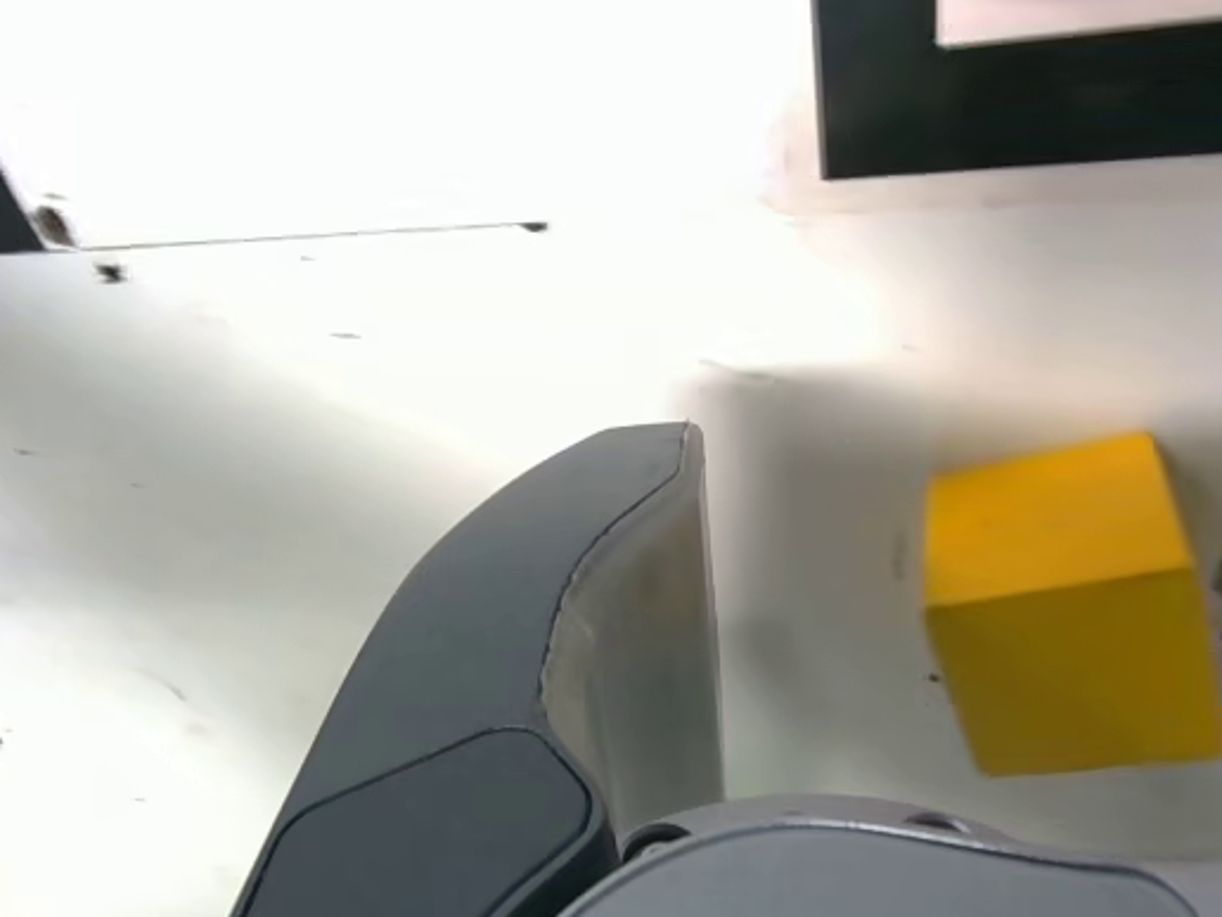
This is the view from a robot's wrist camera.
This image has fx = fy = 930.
Prompt: Any idea how wide the yellow cube is? (in centimetres)
Response: 3.9 centimeters

Prompt: What's your best estimate of how long the yellow cube is? (in centimetres)
Response: 5.5 centimeters

Prompt: How far into the scene is the yellow cube, counting from the camera? (in centimetres)
Response: 13.5 centimeters

